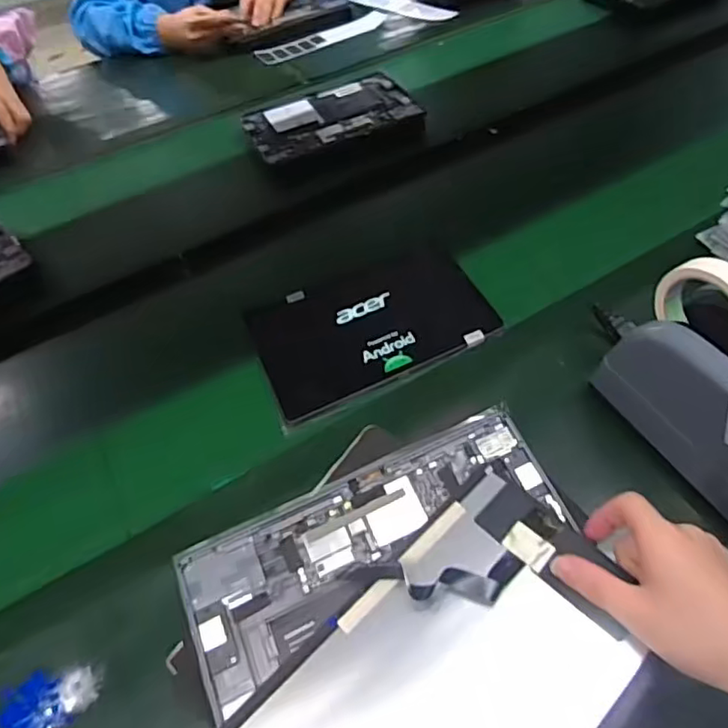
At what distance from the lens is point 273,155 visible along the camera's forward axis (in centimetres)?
88.1

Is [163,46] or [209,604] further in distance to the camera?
[163,46]

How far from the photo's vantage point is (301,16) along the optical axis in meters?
1.20

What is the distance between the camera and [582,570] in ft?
1.17

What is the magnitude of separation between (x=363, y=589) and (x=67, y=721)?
0.27 meters

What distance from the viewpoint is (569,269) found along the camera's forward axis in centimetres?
70.5

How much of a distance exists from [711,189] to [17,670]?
2.596 feet

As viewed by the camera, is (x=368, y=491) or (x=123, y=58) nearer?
(x=368, y=491)

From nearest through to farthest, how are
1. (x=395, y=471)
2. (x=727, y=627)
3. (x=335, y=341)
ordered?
1. (x=727, y=627)
2. (x=395, y=471)
3. (x=335, y=341)

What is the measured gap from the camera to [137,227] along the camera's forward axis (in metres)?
0.82

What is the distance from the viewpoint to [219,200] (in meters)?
0.84

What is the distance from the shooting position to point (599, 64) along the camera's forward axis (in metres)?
1.25

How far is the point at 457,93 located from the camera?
4.422 feet

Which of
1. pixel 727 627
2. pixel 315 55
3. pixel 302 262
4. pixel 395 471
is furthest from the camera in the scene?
pixel 315 55

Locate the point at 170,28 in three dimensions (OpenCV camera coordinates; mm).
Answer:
(-354, -625, 1140)

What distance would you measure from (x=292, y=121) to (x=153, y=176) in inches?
8.72

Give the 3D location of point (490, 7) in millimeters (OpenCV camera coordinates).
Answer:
(259, -728, 1176)

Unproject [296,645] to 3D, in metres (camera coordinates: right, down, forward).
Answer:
(-0.040, 0.176, 0.388)

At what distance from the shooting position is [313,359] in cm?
65.4

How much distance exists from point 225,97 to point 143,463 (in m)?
0.89

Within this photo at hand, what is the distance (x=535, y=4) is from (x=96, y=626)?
4.267ft

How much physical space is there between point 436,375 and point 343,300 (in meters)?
0.15

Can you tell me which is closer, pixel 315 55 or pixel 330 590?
pixel 330 590
